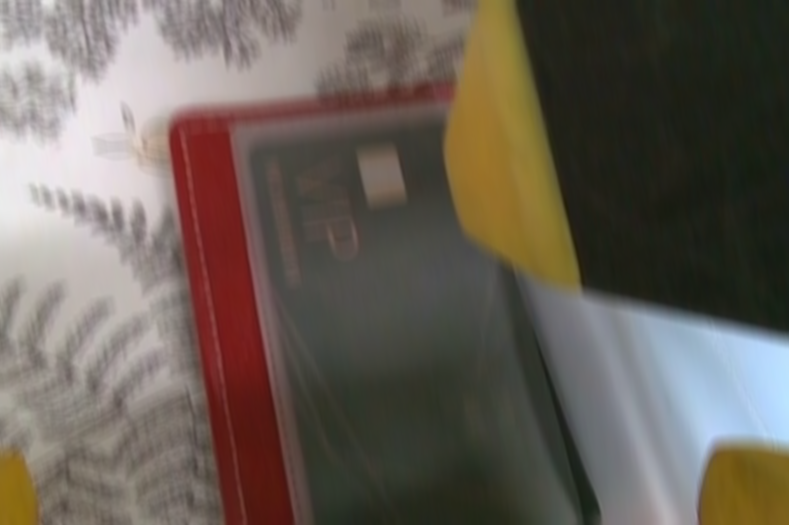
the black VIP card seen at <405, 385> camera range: 135mm
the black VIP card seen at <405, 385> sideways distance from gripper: right by 7mm
